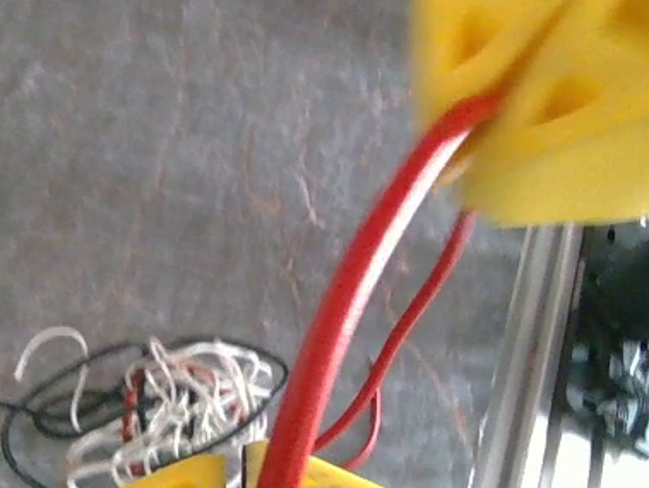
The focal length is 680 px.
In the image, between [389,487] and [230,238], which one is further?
[230,238]

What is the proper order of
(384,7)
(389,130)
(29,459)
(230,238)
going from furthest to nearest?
1. (384,7)
2. (389,130)
3. (230,238)
4. (29,459)

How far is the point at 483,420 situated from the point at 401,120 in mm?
218

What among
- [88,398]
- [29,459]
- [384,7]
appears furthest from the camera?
[384,7]

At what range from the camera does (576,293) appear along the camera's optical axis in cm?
47.8

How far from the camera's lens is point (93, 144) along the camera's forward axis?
380 millimetres

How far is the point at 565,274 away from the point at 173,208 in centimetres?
27.5

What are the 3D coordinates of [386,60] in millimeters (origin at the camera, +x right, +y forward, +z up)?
(46, 528, 142)

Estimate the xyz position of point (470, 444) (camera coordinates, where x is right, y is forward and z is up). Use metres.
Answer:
(0.080, 0.388, -0.111)

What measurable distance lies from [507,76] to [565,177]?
0.57 inches

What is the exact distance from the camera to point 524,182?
8.5cm

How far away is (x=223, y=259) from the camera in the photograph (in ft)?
1.246

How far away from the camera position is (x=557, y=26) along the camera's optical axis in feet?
0.263

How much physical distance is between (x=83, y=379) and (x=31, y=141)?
143 millimetres

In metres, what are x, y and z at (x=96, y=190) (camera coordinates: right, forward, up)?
(-0.128, 0.367, 0.030)

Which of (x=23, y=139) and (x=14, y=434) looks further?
(x=23, y=139)

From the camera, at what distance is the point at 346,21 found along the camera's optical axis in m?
0.534

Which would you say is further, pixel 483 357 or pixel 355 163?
pixel 355 163

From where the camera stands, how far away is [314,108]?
47.0cm

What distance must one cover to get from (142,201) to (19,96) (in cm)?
9.7

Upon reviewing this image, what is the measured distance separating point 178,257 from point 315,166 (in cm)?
12.1

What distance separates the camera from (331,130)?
0.466 metres

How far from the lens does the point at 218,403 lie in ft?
1.107
